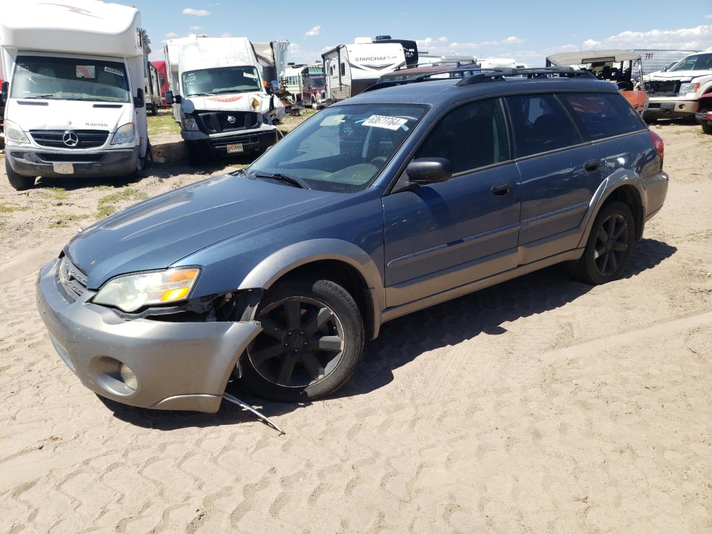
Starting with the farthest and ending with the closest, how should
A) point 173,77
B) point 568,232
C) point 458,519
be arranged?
point 173,77
point 568,232
point 458,519

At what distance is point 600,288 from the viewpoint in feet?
16.7

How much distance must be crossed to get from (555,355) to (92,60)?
33.3 ft

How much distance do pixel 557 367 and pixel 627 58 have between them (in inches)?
702

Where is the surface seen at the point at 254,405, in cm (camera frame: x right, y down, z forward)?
(-58, 79, 335)

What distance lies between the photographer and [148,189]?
10.3 m

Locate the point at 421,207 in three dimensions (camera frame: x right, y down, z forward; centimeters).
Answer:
(40, -37, 365)

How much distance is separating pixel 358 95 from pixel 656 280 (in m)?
3.08

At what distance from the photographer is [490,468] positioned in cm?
284

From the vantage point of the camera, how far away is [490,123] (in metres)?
4.17

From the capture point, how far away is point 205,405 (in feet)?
9.97

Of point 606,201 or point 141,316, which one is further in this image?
point 606,201

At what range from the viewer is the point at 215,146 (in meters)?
12.4

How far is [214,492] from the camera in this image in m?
2.70

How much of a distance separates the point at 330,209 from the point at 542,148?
6.24 ft

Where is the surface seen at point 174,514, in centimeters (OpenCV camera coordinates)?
(-79, 108, 257)

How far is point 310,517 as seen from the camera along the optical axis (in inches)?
101

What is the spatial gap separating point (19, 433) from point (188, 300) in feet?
4.07

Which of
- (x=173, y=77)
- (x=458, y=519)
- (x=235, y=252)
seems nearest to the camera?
(x=458, y=519)

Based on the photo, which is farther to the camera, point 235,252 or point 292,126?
point 292,126

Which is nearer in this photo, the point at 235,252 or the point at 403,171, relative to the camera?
the point at 235,252

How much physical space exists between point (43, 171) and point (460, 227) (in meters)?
8.63

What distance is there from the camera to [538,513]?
2547 mm
